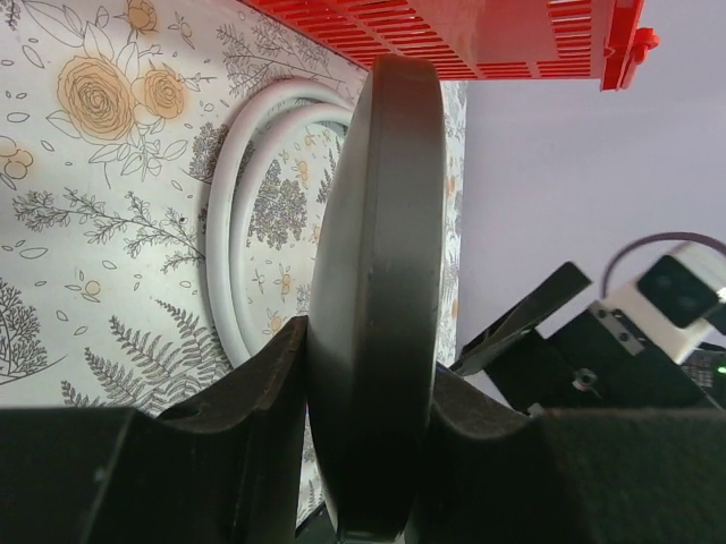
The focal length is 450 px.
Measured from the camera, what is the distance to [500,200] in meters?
0.86

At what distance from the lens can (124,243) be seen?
0.23 meters

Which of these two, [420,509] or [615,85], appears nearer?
[420,509]

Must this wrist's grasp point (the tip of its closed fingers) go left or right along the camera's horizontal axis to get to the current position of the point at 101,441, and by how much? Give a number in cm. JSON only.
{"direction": "left", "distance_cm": 1.8}

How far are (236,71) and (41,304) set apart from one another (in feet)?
0.62

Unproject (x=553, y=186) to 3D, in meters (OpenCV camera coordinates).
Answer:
(0.368, -0.166, 0.818)

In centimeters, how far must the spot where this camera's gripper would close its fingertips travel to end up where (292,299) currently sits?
22.9

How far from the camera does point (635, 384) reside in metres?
0.28

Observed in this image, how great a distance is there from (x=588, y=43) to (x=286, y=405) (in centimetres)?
34.3

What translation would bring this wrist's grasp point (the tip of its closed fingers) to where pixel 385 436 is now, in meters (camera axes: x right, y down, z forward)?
(0.006, 0.008, -0.077)

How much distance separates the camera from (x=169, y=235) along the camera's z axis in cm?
25.8

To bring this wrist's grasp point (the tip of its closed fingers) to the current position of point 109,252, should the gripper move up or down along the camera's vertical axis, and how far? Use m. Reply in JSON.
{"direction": "up", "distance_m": 0.030}

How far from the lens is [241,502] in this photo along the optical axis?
0.06 metres

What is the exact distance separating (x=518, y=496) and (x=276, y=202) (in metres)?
0.33

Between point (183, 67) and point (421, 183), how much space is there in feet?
0.79

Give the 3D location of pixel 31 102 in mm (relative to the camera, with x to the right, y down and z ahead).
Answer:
(-139, -75, 189)

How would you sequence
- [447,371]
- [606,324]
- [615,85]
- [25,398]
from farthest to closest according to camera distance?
[615,85]
[606,324]
[25,398]
[447,371]

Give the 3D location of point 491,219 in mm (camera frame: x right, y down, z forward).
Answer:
(271, -112, 874)

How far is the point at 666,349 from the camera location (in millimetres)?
289

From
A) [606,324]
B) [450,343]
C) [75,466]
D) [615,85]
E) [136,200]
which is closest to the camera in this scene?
[75,466]

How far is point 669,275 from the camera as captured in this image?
0.917 feet

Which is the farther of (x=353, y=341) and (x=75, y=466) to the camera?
(x=353, y=341)

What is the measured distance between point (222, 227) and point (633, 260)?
0.75 meters

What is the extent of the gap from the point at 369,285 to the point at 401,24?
0.30 metres

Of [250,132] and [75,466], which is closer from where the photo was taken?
[75,466]

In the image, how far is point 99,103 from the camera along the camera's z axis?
21.6 centimetres

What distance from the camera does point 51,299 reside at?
0.20m
